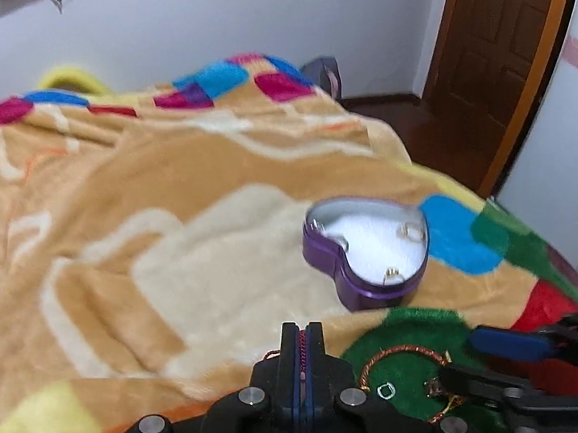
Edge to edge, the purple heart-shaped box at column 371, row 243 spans 94 mm.
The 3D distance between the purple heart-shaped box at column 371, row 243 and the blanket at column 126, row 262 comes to 195 mm.
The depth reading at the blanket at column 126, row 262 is 230 mm.
